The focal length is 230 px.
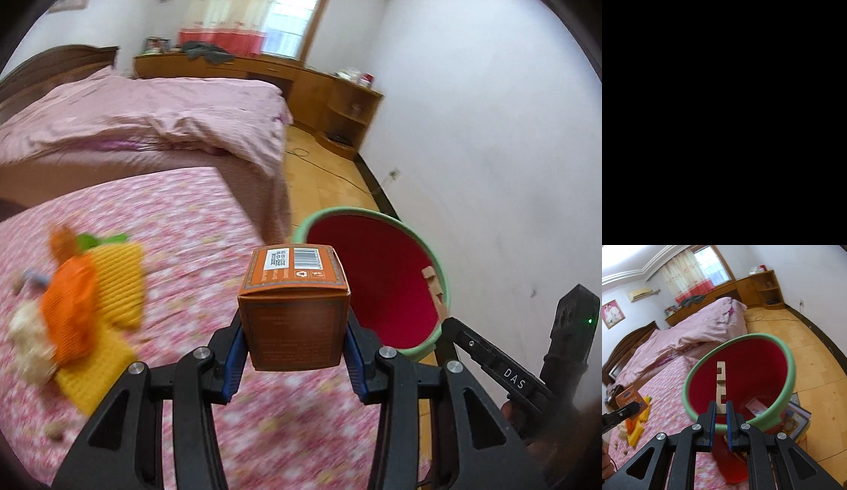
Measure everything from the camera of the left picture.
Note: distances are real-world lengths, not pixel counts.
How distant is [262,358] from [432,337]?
0.239 meters

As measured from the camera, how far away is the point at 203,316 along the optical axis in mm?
196

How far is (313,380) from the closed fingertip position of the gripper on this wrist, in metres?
0.097

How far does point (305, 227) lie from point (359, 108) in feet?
8.110

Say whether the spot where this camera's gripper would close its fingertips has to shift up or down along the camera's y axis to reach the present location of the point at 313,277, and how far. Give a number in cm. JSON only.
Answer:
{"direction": "up", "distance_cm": 2.4}

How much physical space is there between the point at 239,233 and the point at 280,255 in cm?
18.7

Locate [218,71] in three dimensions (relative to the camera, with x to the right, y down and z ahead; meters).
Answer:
(-0.977, -2.189, 2.103)

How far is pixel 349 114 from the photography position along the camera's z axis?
216.8 cm

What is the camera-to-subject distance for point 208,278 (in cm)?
22.7

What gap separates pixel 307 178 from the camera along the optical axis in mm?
1718

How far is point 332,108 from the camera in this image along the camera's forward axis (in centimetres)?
217.8

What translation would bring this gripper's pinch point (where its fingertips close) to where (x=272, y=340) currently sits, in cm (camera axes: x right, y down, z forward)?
(-1.1, 0.5, -3.6)

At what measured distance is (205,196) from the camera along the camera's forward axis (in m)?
0.321

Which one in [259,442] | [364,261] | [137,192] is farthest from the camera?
[364,261]

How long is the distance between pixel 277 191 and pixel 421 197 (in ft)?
3.214

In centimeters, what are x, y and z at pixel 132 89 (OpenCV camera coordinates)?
(-116.2, -111.7, 101.8)

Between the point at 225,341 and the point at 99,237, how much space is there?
25.1cm

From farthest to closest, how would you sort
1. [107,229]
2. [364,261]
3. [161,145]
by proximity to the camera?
[161,145]
[364,261]
[107,229]

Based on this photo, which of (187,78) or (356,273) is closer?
(356,273)

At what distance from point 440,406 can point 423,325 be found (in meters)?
0.297

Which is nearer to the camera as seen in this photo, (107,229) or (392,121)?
(107,229)

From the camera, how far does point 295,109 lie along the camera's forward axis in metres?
2.523

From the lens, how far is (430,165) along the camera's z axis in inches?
45.95

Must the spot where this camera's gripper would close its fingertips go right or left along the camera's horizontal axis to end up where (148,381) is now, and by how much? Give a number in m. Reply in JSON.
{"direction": "left", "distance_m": 0.052}

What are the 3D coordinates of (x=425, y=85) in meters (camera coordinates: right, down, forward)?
(0.921, -1.187, 1.177)

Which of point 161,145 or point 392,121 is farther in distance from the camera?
point 392,121

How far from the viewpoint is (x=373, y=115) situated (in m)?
1.971
